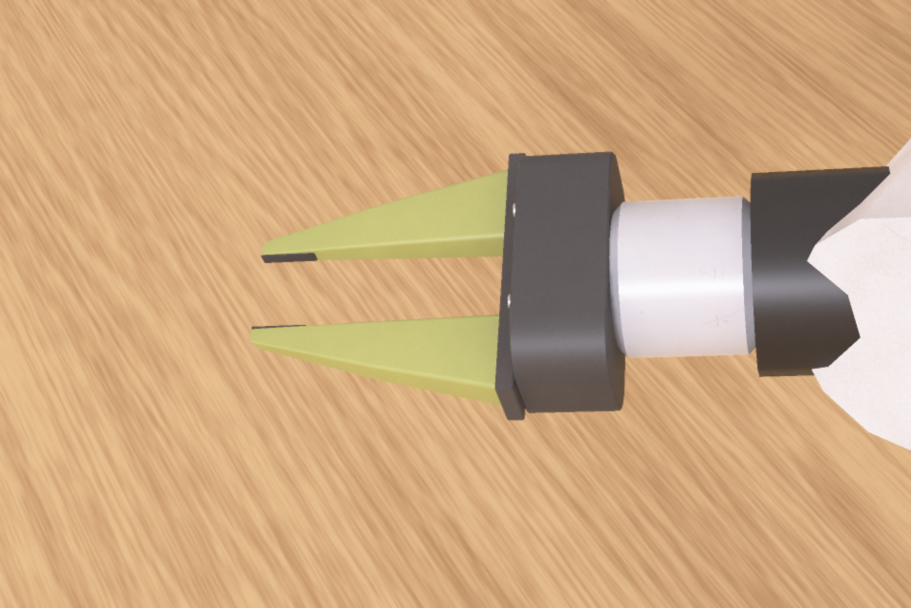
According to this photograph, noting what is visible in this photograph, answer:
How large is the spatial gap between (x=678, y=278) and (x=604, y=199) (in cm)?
3.7

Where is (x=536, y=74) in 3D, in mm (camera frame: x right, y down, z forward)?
(47, -132, 1016)

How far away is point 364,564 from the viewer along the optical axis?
28.07 inches

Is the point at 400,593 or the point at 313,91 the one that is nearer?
the point at 400,593

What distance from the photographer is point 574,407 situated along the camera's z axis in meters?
0.569

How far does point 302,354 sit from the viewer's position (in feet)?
1.923

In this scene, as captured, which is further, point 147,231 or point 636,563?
point 147,231

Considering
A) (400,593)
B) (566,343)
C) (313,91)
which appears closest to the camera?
(566,343)

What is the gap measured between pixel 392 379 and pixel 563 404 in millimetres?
57

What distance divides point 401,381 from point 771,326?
122mm

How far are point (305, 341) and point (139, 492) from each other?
189 millimetres

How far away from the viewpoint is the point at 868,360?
54.0 cm

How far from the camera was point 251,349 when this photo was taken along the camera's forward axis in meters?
0.817

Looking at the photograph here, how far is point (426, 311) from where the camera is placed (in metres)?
0.843

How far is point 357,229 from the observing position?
602mm

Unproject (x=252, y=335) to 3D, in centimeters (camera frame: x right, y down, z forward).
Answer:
(-6.8, 1.1, 59.3)

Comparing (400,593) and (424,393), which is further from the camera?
(424,393)

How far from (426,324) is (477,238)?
0.035 metres

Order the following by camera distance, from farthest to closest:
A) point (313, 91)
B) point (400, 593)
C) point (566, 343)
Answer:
point (313, 91) > point (400, 593) > point (566, 343)

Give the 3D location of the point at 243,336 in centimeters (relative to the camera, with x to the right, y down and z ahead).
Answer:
(-9.9, 1.5, 82.4)

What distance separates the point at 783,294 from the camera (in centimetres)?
53.6

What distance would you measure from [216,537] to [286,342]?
6.44 inches

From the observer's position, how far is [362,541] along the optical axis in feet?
2.372
